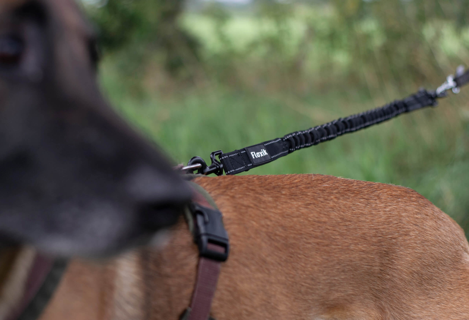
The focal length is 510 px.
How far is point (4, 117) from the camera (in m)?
0.362
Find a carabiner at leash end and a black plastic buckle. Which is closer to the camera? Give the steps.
Carabiner at leash end: at (203, 166), depth ≈ 63.5 cm
Black plastic buckle: at (210, 232), depth ≈ 50.4 cm
Depths: 50.4 < 63.5
Closer: black plastic buckle
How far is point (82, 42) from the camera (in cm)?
38.8
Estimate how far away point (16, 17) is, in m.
0.366
